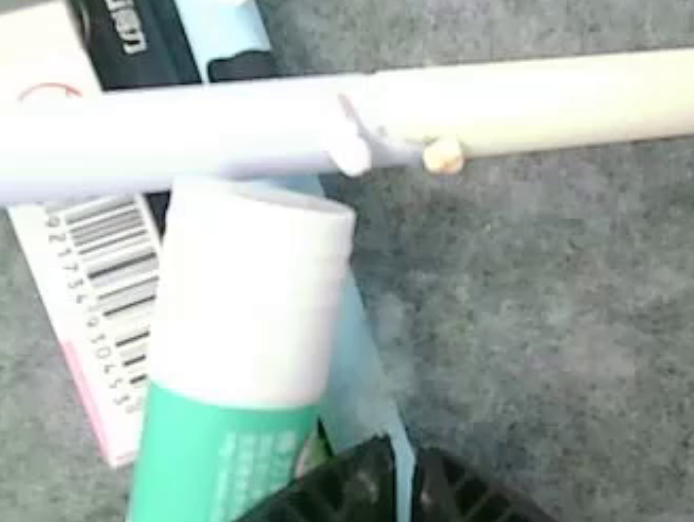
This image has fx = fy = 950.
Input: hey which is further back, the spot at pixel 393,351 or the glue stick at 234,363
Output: It would be the spot at pixel 393,351.
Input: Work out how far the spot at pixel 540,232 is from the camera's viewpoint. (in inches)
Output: Somewhere near 6in.
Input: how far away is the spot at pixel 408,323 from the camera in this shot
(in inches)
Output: Maybe 5in.
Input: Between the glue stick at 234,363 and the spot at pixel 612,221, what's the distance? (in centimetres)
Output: Looks like 7cm.
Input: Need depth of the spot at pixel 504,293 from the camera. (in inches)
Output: It's roughly 5in from the lens.
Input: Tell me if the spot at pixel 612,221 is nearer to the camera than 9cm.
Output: no
